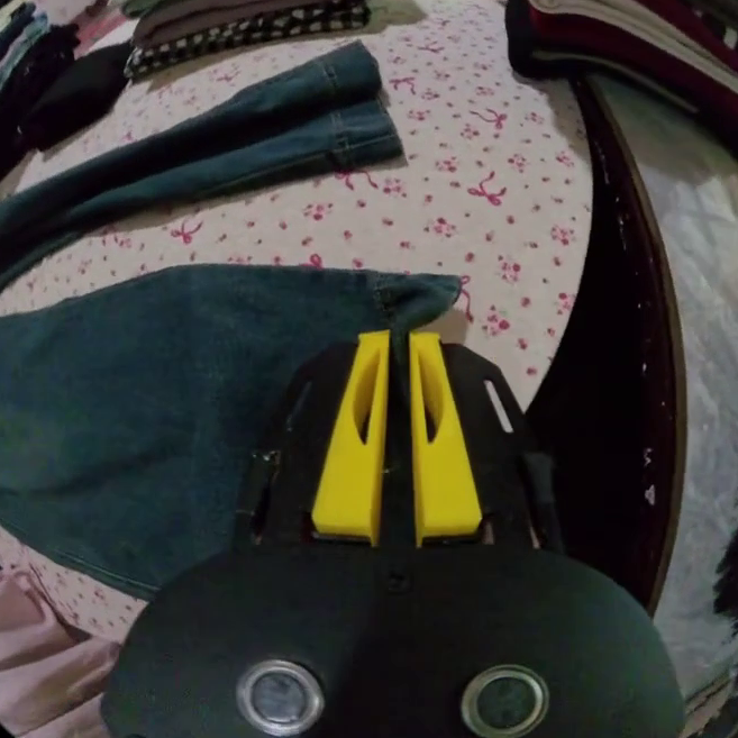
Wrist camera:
Q1. the depth at the point at 330,169?
A1. That's 0.221 m.

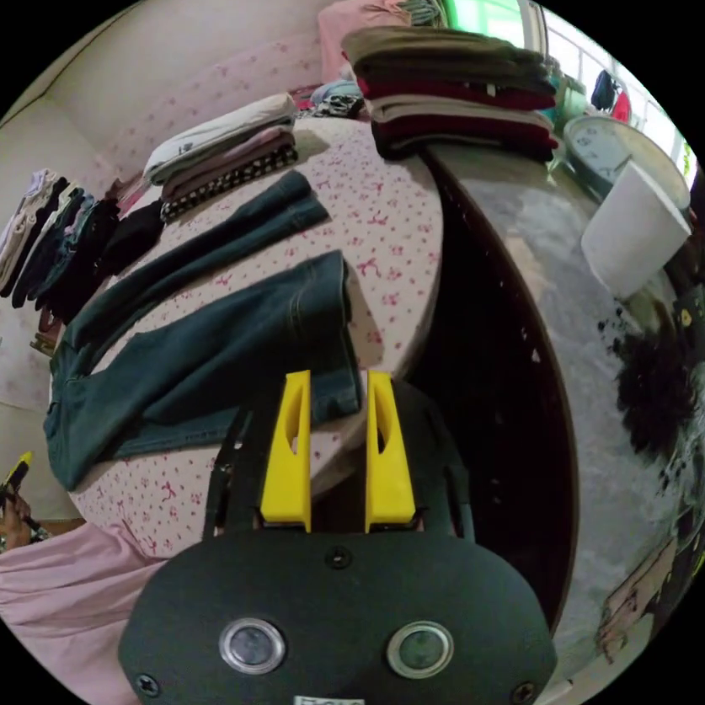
Q2. the depth at the point at 328,220?
A2. That's 0.338 m.

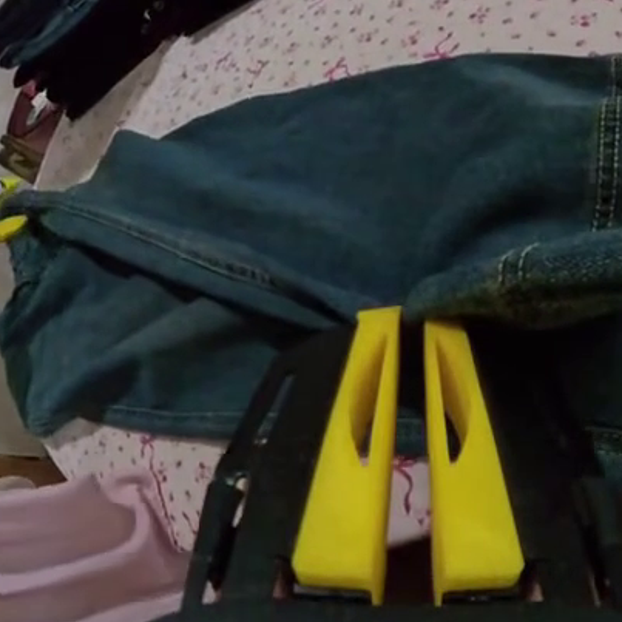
Q3. the depth at the point at 125,452?
A3. That's 0.415 m.

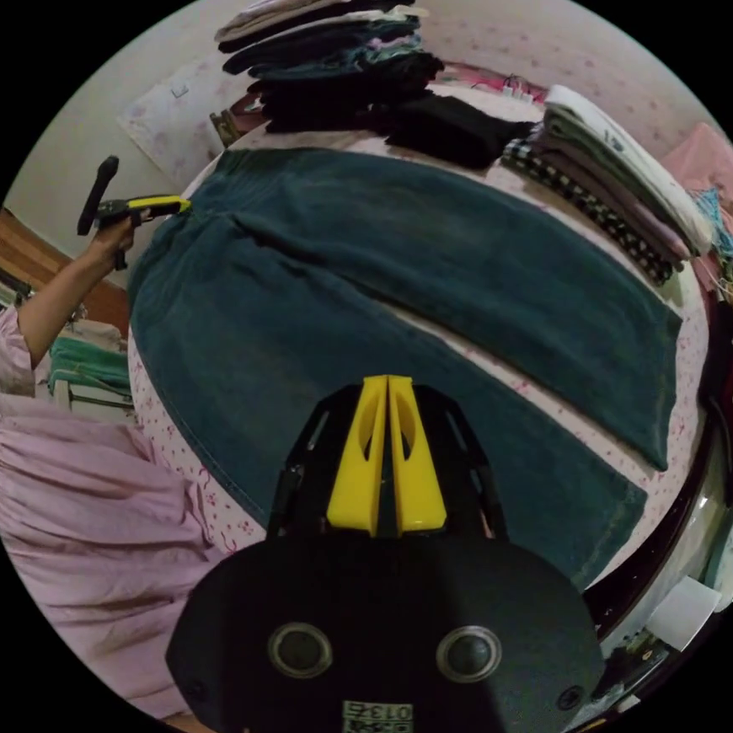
Q4. the depth at the point at 547,283?
A4. That's 0.216 m.

